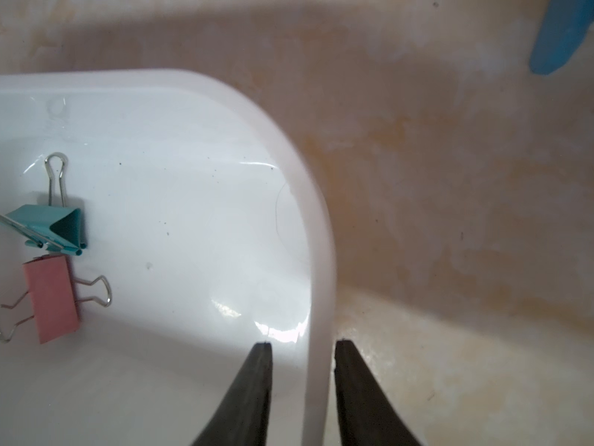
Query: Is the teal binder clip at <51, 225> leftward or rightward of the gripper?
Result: Left.
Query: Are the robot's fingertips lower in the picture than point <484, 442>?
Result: No.
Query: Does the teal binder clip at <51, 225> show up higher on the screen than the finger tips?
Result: Yes.
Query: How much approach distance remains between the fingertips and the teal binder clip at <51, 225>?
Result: About 7.7 centimeters.
